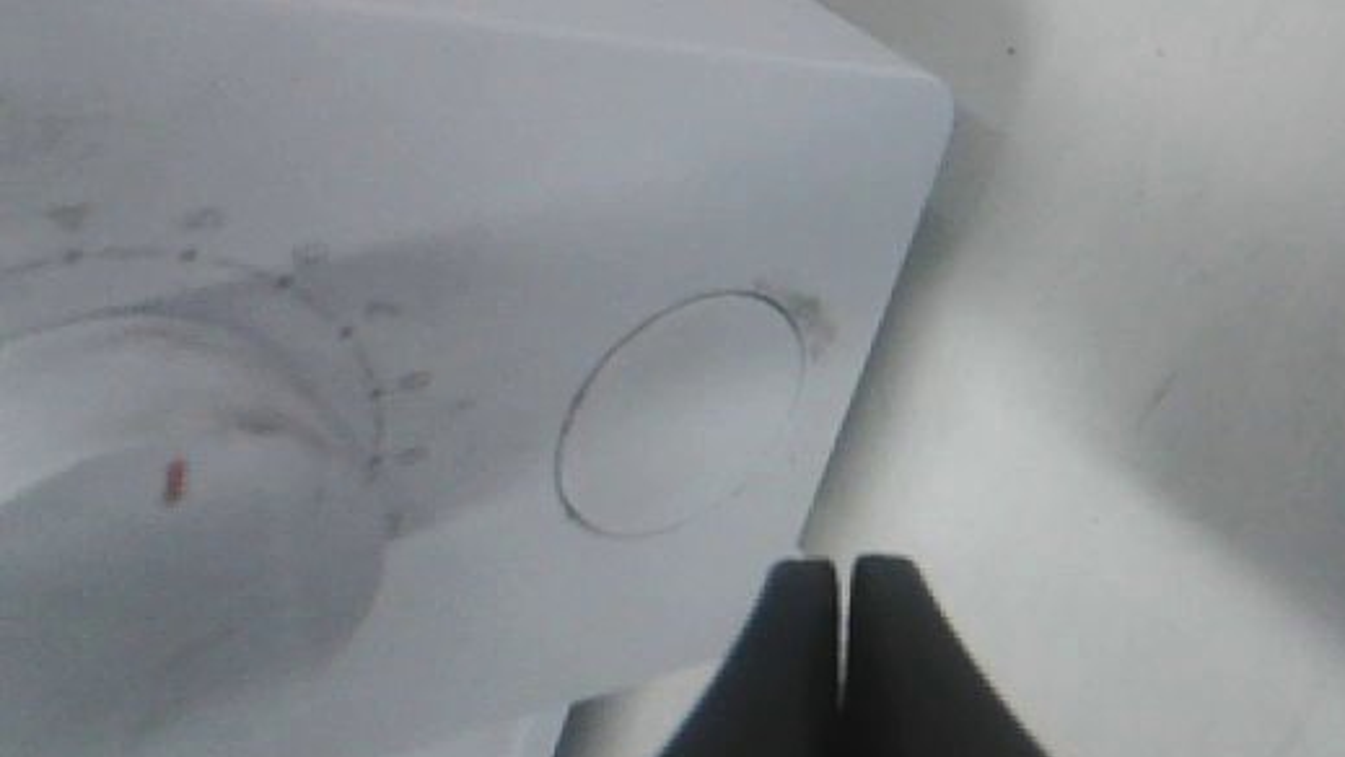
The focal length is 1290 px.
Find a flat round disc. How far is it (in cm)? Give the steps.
Pixel: (680, 416)
Opposite edges: (570, 512), (789, 319)
Size in the image = √((789 − 570)² + (512 − 319)²) = 292 px
Physical size ≈ 3.5 cm
Distance from the camera = focal length × physical size / size in the image = 1290 × 3.5 / 292 = 15.5 cm
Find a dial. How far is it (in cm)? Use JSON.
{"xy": [156, 527], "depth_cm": 9.9}
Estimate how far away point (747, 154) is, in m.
0.140
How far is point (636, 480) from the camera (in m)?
0.155
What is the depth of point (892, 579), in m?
0.112
